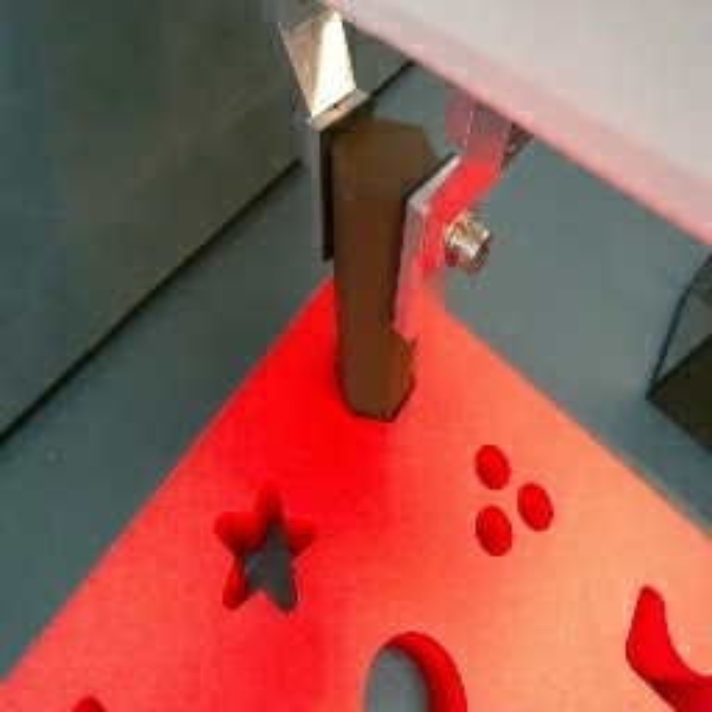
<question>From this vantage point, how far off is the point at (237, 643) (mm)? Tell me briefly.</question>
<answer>The depth at the point at (237, 643) is 147 millimetres.</answer>
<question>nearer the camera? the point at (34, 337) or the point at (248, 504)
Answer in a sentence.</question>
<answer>In the depth comparison of the point at (34, 337) and the point at (248, 504), the closer one is the point at (248, 504).</answer>
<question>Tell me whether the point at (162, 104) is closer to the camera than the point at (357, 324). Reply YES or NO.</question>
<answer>NO.</answer>
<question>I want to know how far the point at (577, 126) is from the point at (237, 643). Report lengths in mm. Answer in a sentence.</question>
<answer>A straight line from the point at (577, 126) to the point at (237, 643) would be 148 millimetres long.</answer>
